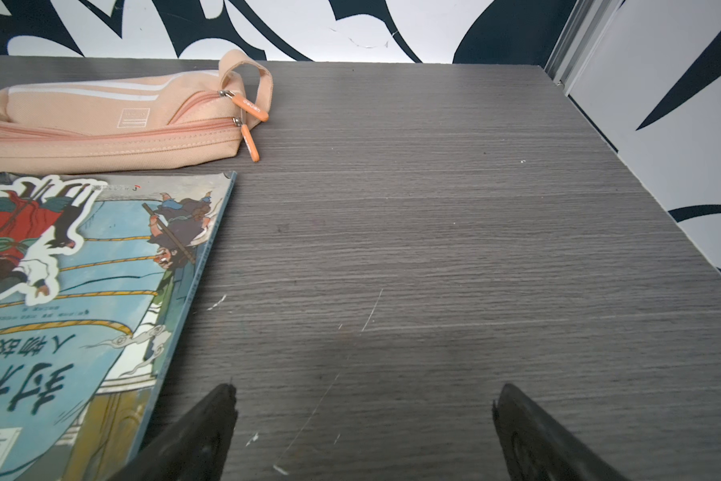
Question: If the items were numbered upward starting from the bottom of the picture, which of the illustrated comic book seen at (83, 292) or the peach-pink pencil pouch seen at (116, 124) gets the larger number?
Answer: the peach-pink pencil pouch

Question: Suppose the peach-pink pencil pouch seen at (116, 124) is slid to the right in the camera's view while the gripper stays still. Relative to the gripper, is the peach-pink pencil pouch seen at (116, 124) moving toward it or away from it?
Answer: toward it

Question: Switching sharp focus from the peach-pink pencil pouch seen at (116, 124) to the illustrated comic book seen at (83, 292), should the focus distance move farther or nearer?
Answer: nearer

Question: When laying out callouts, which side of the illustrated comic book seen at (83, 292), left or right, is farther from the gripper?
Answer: left

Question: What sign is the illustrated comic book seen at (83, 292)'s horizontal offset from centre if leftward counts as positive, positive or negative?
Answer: positive

